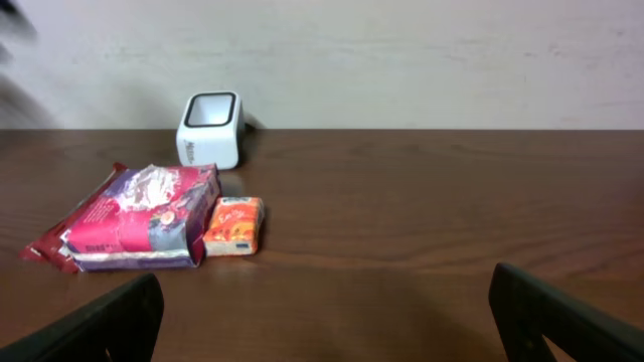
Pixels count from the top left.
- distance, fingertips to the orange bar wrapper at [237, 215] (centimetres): 26.3
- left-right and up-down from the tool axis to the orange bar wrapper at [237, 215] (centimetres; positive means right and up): (-8.7, -10.6)
